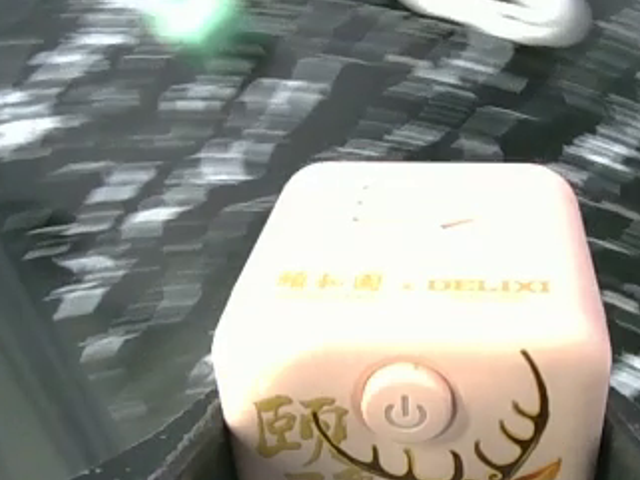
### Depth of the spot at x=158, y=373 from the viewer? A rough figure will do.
0.48 m

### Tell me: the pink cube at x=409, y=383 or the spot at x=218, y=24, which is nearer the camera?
The pink cube at x=409, y=383

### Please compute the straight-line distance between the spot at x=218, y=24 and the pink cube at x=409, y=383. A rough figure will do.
0.46 m

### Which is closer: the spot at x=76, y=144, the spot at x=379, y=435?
The spot at x=379, y=435

